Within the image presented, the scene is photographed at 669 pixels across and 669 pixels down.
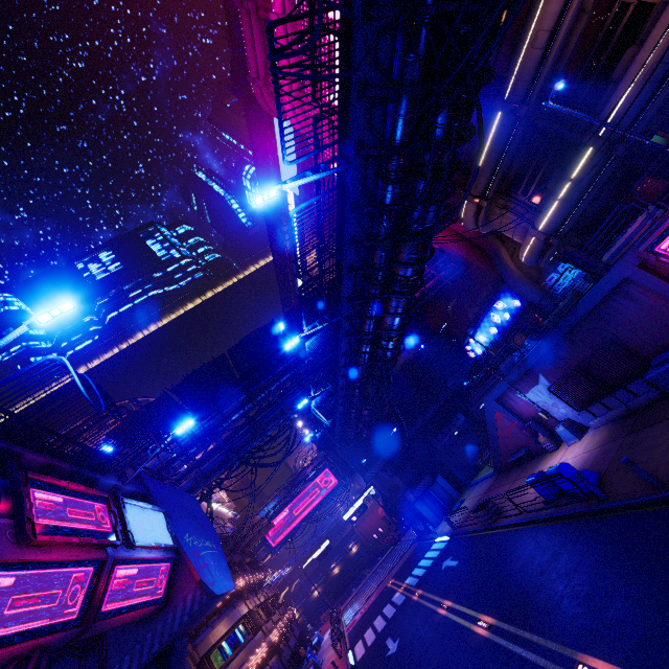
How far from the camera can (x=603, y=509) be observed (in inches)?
444

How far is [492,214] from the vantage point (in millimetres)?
21781

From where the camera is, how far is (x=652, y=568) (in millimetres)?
8016

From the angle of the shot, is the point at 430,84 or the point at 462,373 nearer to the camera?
the point at 430,84

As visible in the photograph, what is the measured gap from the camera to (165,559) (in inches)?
493

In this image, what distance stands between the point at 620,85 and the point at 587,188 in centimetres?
427

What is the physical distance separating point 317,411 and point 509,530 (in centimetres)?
1253

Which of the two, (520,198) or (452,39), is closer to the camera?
(452,39)

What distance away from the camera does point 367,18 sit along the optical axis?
745 centimetres

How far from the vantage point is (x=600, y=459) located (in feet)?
46.1

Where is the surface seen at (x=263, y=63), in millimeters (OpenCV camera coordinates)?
(-6137, -23593, 29094)

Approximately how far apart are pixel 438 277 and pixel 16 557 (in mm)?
33661

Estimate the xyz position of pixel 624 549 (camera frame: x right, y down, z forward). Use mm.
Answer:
(8035, 5950, 9266)

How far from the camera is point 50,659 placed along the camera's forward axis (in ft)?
37.0

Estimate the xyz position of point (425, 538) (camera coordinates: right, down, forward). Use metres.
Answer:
(8.79, 19.65, 32.16)

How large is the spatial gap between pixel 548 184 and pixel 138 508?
24.2 metres

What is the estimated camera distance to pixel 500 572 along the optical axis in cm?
1447

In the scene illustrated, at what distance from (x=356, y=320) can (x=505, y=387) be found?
11.0 meters

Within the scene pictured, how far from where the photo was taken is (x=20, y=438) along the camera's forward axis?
352 inches

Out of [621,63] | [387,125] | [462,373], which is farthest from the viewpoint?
[462,373]

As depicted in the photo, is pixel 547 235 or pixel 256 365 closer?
pixel 547 235

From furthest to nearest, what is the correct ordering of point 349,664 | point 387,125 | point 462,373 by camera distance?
point 462,373 → point 349,664 → point 387,125

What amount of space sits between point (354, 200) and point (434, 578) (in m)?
23.3
